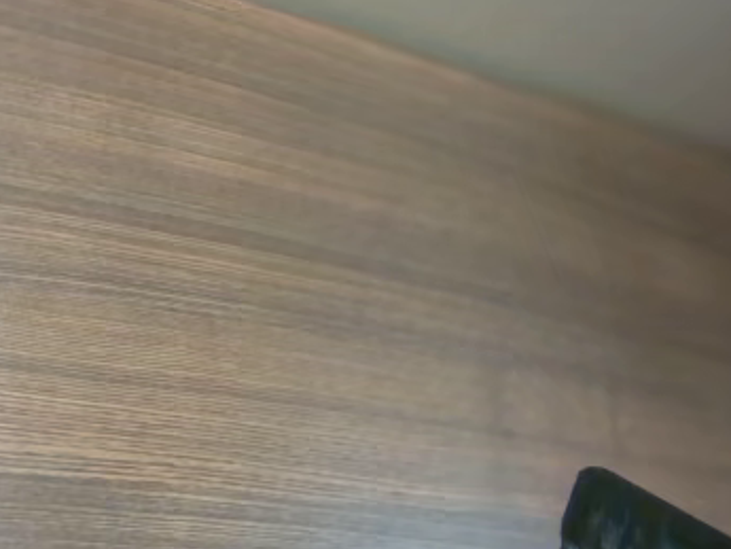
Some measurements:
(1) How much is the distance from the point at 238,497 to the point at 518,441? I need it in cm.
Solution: 20.4 cm
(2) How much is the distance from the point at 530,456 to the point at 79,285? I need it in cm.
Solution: 31.4 cm
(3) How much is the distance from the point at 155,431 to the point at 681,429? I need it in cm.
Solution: 40.7 cm
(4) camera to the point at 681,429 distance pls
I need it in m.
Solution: 0.571 m
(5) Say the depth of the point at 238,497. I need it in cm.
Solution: 37.0 cm
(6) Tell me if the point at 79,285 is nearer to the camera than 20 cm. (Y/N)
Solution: N
